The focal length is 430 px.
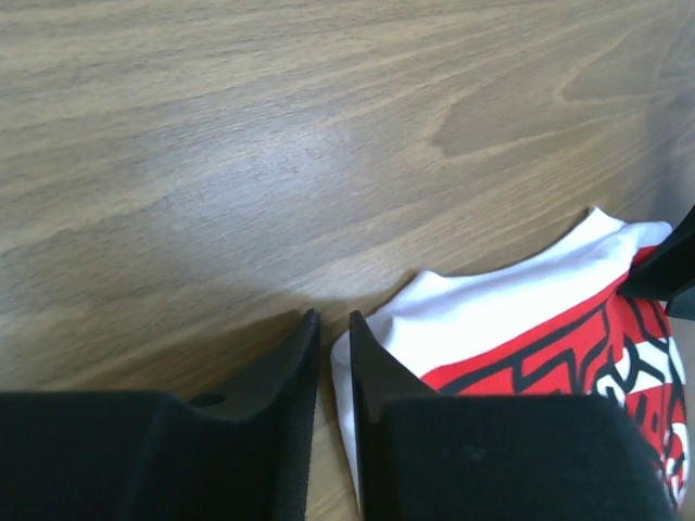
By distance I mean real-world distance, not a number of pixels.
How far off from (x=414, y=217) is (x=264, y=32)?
0.290ft

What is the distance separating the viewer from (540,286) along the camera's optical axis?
19.9 cm

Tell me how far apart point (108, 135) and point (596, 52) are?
0.272m

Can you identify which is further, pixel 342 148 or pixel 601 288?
pixel 601 288

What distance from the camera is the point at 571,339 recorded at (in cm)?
21.5

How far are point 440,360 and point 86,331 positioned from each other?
0.387 feet

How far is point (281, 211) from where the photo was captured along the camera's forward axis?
144 mm

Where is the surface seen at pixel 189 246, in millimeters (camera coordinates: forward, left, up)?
(127, 48, 6)

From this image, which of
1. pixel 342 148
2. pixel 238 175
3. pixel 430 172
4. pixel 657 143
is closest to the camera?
pixel 238 175

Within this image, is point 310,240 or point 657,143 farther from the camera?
point 657,143

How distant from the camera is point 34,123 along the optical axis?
104 mm

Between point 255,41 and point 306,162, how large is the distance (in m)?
0.041

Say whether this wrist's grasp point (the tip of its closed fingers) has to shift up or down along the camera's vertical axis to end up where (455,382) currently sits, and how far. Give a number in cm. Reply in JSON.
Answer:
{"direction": "down", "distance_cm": 2.8}

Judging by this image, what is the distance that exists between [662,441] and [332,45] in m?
0.307

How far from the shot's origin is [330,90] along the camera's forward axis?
15.1 centimetres

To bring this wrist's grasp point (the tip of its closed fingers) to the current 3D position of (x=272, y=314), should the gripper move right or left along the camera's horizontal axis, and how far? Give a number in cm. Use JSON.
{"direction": "left", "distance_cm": 2.0}

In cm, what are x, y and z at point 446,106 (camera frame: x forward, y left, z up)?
(18.4, -4.2, 6.9)

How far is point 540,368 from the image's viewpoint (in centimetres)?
20.1

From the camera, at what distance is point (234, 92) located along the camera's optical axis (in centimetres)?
13.2

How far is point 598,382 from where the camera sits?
234 millimetres

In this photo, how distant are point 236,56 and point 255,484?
12.1 cm

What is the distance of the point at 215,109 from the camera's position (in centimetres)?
12.9

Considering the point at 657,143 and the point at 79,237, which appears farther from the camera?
the point at 657,143

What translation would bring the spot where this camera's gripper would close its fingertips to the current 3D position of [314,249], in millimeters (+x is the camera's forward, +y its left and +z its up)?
(3, 6, 25)

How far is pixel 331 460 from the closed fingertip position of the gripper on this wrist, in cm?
5.8

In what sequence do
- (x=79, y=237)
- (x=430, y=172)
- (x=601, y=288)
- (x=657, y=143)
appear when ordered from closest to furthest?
(x=79, y=237), (x=430, y=172), (x=601, y=288), (x=657, y=143)

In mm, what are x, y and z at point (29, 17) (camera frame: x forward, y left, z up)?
(102, 78, 60)
